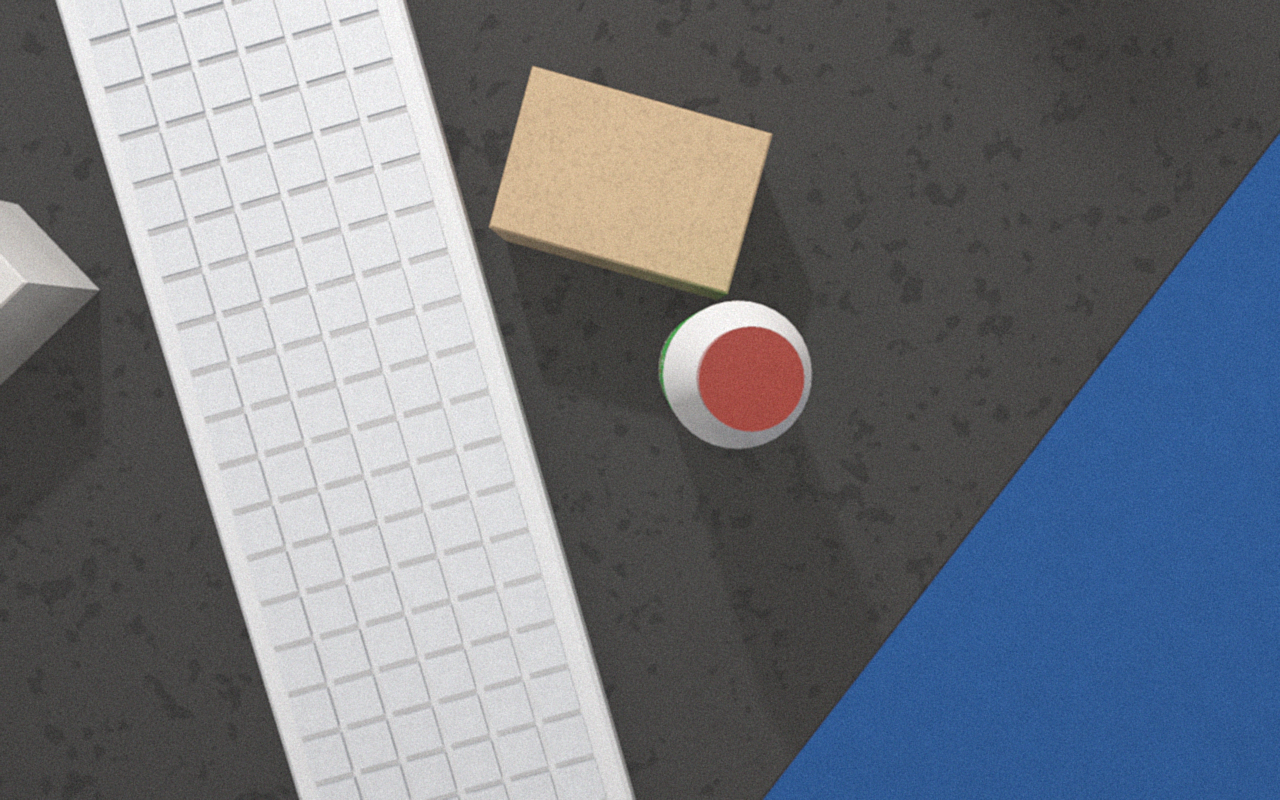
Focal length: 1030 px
Operator: does the keyboard @ (348, 397) sit closer to the lens than the bottle @ (736, 374) does
True or false?
Robot: false
Operator: Do you think the spot at pixel (1153, 744) or the spot at pixel (463, 484) is closer to the camera?
Robot: the spot at pixel (463, 484)
Operator: Looking at this photo, is the box @ (629, 184) farther from the camera than the spot at pixel (1142, 537)? True or false?
Robot: false
Operator: Which one is closer up, the spot at pixel (737, 456) or the spot at pixel (528, 91)?
Robot: the spot at pixel (528, 91)
Operator: I need to know if the spot at pixel (433, 456) is closer than 0.58 m to the camera. True or false?
Robot: true
Operator: what depth is the spot at pixel (813, 345) at
Robot: 0.421 m
Operator: How much is the distance from the bottle @ (736, 374) to the box @ (629, 184)?
Robot: 0.110 m
